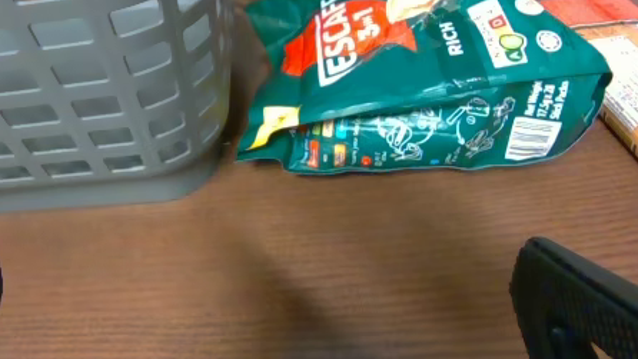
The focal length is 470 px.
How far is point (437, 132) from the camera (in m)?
0.264
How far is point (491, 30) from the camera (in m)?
0.255
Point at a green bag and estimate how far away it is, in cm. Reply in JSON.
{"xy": [432, 76], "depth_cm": 25.3}
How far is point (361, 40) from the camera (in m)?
0.322
